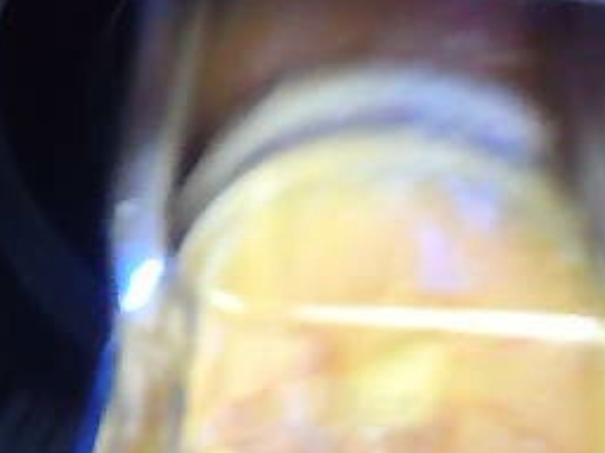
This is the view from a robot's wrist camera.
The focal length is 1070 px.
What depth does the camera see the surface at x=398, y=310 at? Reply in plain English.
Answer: It's 4.3 inches away.
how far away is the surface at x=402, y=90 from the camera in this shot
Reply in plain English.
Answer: 4.9 inches, roughly.
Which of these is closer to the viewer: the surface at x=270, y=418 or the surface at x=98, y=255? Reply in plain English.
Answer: The surface at x=270, y=418, I think.
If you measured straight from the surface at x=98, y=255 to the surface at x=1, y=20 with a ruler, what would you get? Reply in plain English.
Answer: Approximately 2.3 inches.
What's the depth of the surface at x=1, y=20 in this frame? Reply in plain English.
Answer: Maybe 7.7 inches.
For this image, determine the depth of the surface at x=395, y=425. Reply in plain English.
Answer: The depth is 4.0 inches.
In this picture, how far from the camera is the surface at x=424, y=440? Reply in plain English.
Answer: 4.0 inches or so.
